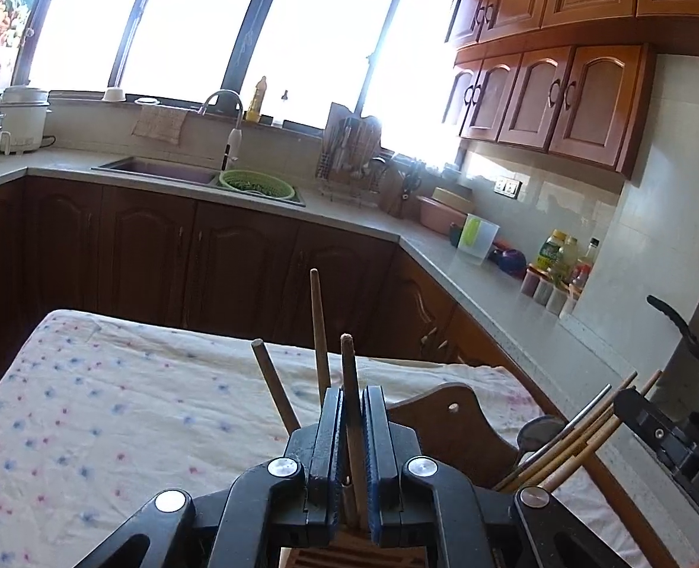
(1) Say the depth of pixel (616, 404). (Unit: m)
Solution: 0.159 m.
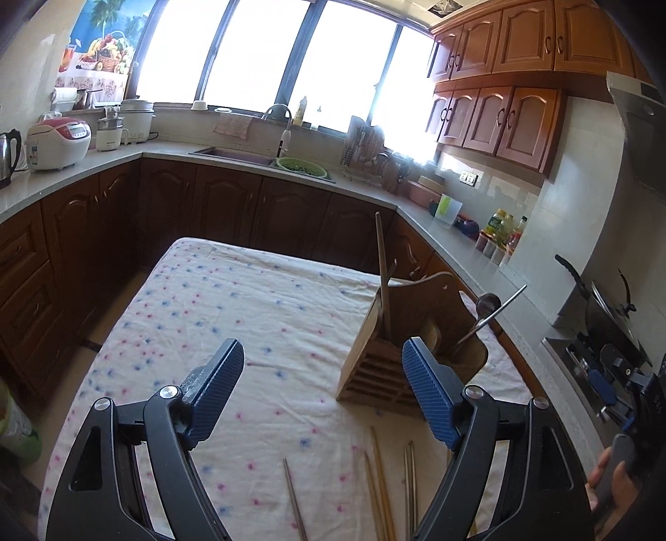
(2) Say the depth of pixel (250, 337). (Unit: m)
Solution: 0.352 m.
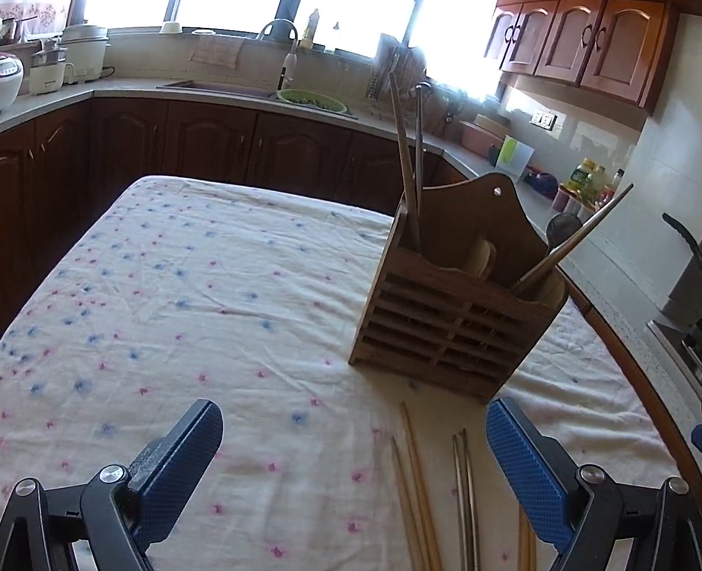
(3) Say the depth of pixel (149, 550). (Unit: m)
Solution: 0.129 m.
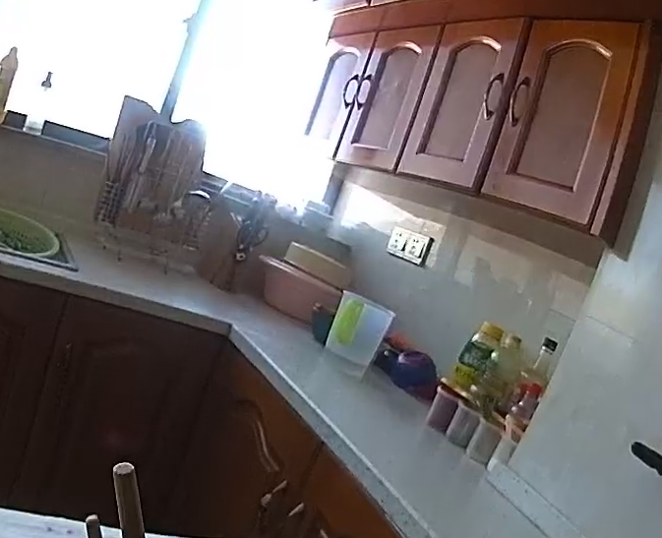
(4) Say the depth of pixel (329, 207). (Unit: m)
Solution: 2.095 m.
